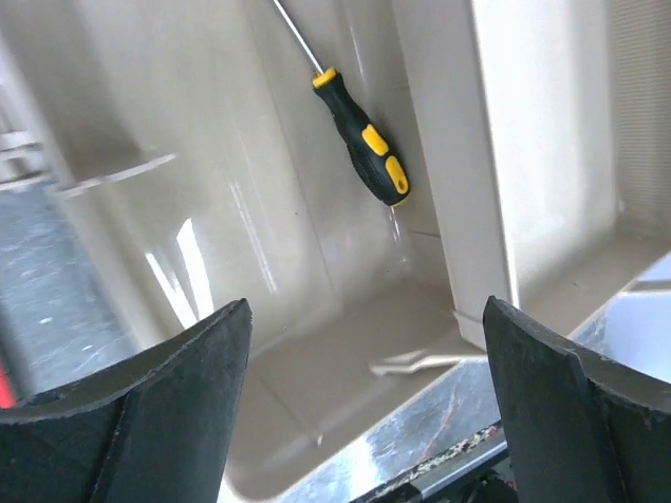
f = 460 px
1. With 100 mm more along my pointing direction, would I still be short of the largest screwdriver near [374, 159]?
Yes
